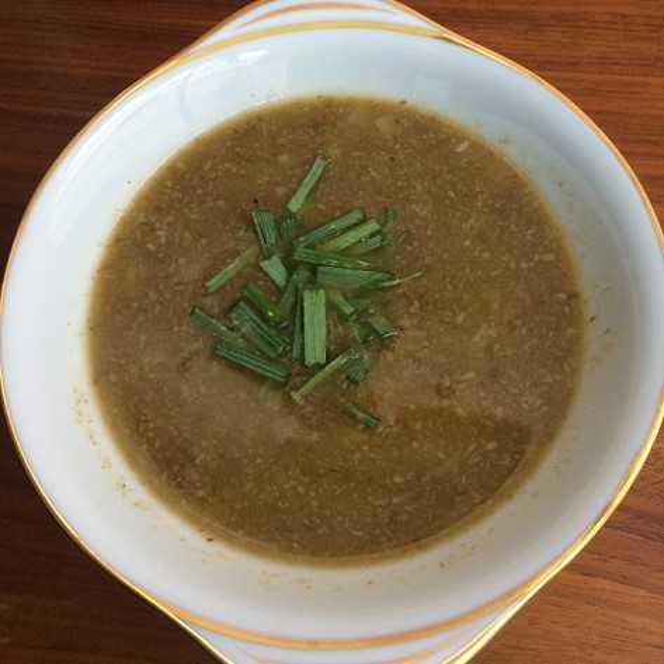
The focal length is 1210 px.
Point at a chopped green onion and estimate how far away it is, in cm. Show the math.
Pixel: (329, 259)
Edge pixels: (294, 253), (372, 267)
Size in pixels = √((372 − 294)² + (267 − 253)²) = 79 px
Actual size ≈ 1.6 cm
Depth = focal length × actual size ÷ size in pixels = 1210 × 1.6 ÷ 79 = 24.5 cm
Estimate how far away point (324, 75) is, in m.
0.252
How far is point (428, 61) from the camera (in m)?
0.242
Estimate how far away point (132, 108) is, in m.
0.238
